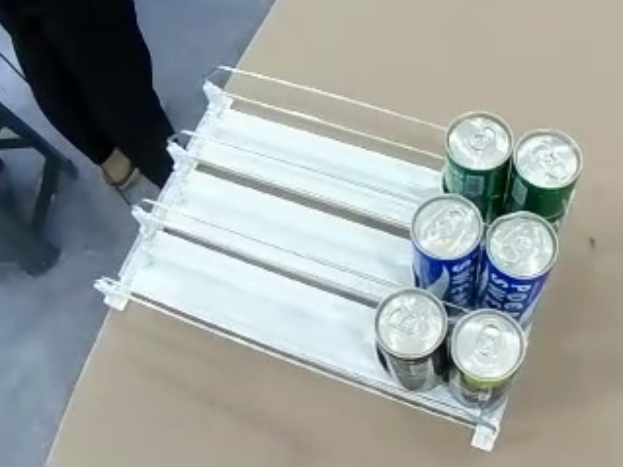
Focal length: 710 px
Range to the dispenser at pixel column 268, row 210, in cm?
67.2 cm

Is the surface at column 336, row 321 or the surface at column 90, row 170 the nearer one?
the surface at column 336, row 321

Identify the one closer to the camera: the surface at column 532, row 178 or the surface at column 512, row 77.
the surface at column 532, row 178

Which is closer to where the photo was taken from, the surface at column 311, row 40 or the surface at column 221, row 360?
the surface at column 221, row 360

